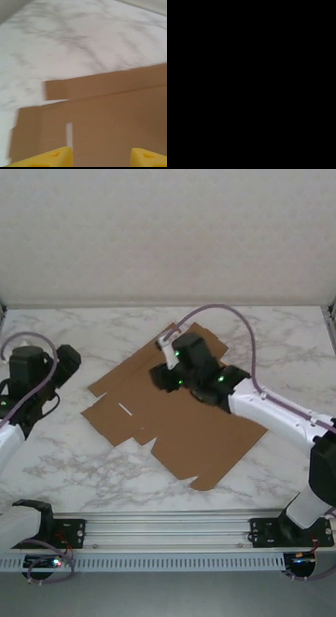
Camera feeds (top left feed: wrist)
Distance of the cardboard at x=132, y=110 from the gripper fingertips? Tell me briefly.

Estimated at 227 millimeters.

